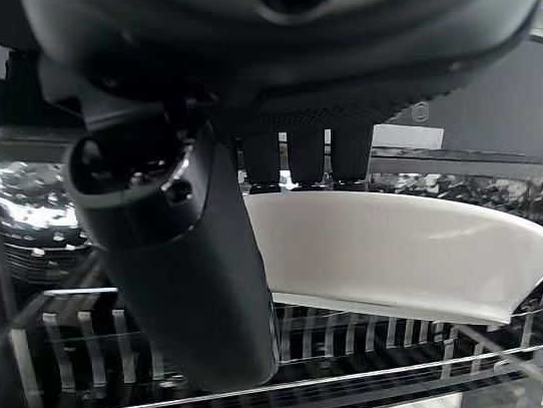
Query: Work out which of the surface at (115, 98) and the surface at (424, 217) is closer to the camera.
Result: The surface at (115, 98)
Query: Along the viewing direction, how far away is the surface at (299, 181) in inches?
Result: 5.4 inches
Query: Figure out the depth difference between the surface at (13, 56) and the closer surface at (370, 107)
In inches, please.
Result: 4.3 inches
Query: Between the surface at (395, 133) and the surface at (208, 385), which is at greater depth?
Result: The surface at (395, 133)
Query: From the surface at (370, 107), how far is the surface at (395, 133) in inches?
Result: 7.8 inches
